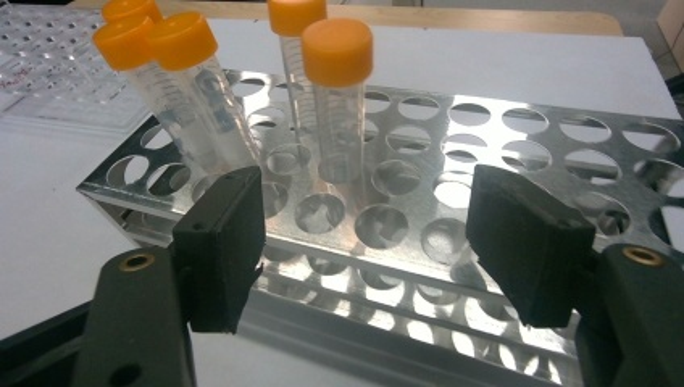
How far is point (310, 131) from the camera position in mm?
159

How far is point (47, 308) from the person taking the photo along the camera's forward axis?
19.7 centimetres

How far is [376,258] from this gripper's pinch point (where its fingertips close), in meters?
0.016

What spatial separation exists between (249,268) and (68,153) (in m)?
0.291

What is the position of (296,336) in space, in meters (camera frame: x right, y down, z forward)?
(-0.023, 0.072, 0.176)

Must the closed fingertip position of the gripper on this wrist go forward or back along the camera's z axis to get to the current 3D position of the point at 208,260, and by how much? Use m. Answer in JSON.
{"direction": "back", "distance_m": 0.042}

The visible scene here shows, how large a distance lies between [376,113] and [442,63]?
0.196 metres

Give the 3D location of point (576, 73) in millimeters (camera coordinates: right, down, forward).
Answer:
(200, -102, 295)

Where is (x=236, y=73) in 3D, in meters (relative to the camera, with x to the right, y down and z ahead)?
(-0.060, -0.069, 0.201)

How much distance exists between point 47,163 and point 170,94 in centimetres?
23.0

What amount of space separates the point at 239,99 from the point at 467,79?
0.684 ft

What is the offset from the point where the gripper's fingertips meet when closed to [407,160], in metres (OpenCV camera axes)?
(0.018, -0.020, 0.029)

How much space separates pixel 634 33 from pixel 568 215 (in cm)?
219.6

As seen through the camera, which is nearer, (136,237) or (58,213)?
(136,237)

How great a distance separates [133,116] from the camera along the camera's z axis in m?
0.304

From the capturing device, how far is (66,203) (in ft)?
0.821

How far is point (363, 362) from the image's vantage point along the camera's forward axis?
0.166 m

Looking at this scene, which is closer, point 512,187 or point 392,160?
point 512,187

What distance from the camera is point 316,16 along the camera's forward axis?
12.2 cm

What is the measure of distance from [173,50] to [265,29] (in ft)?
1.075

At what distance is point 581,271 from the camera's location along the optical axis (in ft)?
0.225

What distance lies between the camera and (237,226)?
0.263 ft

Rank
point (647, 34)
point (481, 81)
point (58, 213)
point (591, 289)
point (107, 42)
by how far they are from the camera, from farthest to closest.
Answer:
point (647, 34), point (481, 81), point (58, 213), point (107, 42), point (591, 289)

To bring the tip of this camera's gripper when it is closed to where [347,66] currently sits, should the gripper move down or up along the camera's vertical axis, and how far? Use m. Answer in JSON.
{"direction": "up", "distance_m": 0.042}

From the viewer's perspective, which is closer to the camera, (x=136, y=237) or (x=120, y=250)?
(x=136, y=237)

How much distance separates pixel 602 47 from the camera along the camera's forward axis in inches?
12.46

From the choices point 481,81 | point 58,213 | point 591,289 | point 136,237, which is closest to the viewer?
point 591,289
